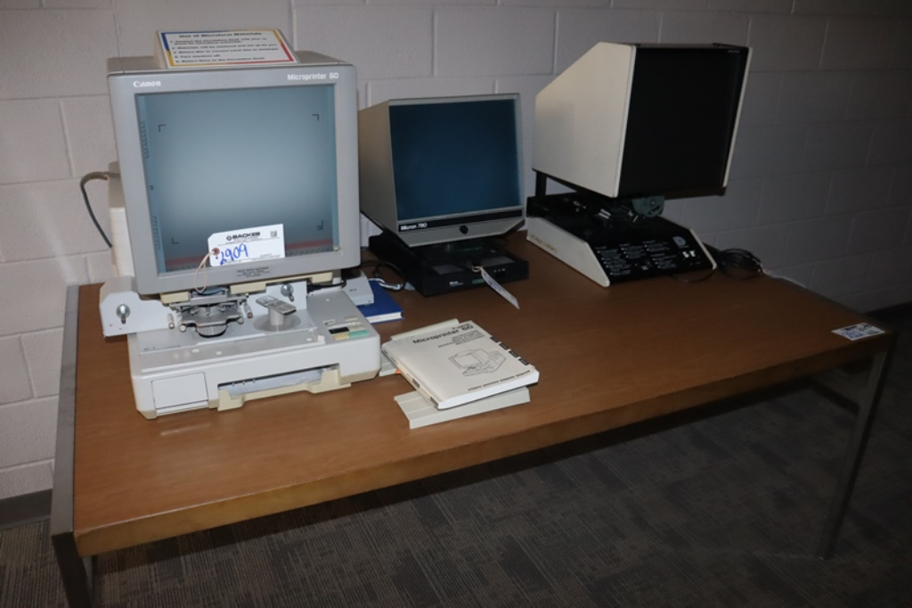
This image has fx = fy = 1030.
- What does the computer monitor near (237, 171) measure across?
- Looks like 0.37 meters.
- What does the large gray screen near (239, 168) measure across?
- Looks like 0.29 meters.
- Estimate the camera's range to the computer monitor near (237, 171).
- Somewhere near 1.60 meters.
